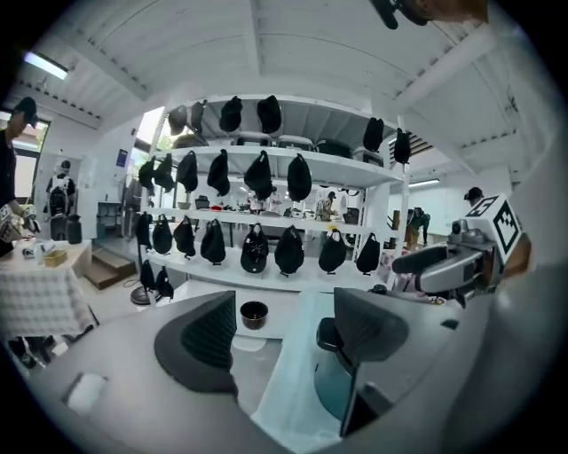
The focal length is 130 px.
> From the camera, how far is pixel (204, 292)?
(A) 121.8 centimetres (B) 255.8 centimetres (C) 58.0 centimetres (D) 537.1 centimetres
(A)
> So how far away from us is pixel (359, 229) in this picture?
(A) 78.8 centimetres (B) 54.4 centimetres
(A)
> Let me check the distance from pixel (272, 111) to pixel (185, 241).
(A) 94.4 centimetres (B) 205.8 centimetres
(A)
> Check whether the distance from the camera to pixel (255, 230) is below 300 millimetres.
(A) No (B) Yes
(A)
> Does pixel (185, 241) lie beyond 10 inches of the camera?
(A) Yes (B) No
(A)
